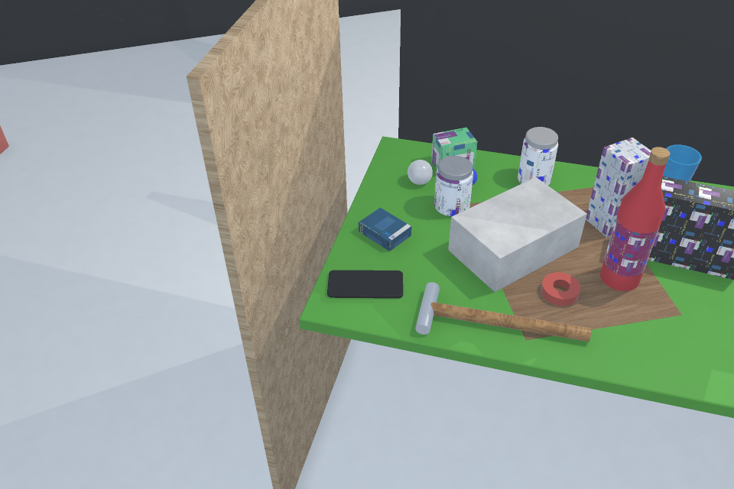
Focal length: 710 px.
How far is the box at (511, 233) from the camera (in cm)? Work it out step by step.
Physical size: about 25.1 cm
Endpoints: (460, 261), (570, 202)
Apparent size = sqrt((570 - 460)^2 + (261 - 202)^2) = 125 px
Distance from the camera = focal length * physical size / apparent size = 710 * 25.1 / 125 = 142.6 cm
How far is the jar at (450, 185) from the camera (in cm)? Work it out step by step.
Physical size: about 7.4 cm
Endpoints: (436, 185), (471, 187)
Apparent size = sqrt((471 - 436)^2 + (187 - 185)^2) = 35 px
Distance from the camera = focal length * physical size / apparent size = 710 * 7.4 / 35 = 150.1 cm
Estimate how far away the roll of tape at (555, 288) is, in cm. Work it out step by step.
Physical size: about 7.3 cm
Endpoints: (541, 288), (579, 288)
Apparent size = 579 - 541 = 38 px
Distance from the camera = focal length * physical size / apparent size = 710 * 7.3 / 38 = 136.4 cm
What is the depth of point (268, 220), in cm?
138.0
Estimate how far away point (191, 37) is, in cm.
394.0
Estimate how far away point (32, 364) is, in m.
2.280
